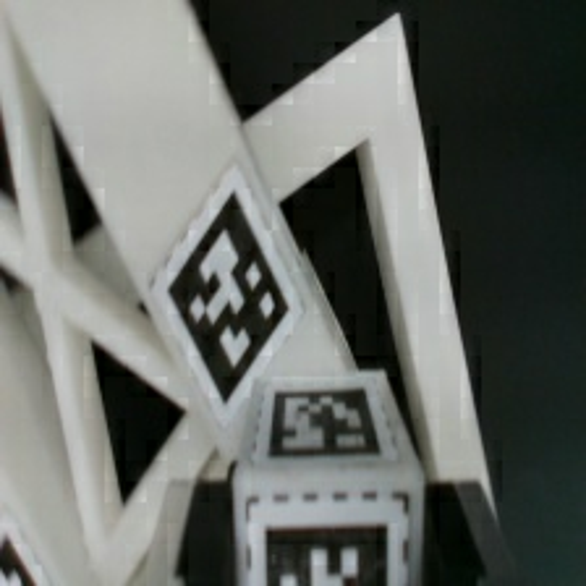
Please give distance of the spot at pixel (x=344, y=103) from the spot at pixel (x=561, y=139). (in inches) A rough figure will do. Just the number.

4

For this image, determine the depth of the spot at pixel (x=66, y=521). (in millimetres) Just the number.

166

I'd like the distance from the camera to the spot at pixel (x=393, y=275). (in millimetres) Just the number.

172

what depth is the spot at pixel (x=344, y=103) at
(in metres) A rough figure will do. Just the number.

0.16

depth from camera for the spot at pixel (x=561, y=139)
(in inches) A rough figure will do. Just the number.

8

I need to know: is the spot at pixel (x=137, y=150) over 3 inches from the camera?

yep

